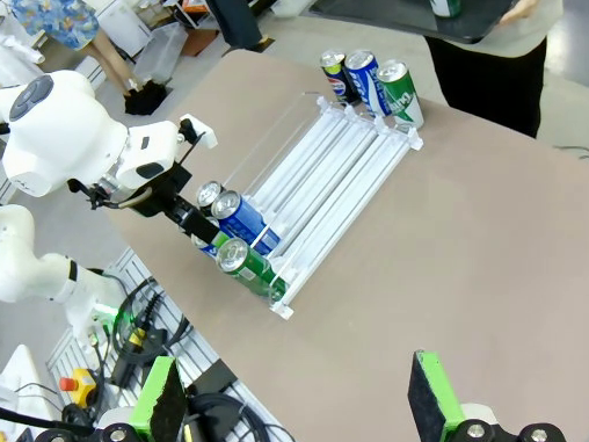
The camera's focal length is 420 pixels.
**Question:** Camera-to-black tray near (380, 8) range? A rough figure will do. Tell me briefly.
**Answer:** Approximately 74 cm.

**Question:** How far away does the surface at (62, 272) sit from the point where this was shot? A rough figure will do. Tell me briefly.
**Answer:** About 90 cm from the camera.

**Question:** The surface at (242, 221) — depth? A rough figure will do. Tell me briefly.
**Answer:** It's 64 cm away.

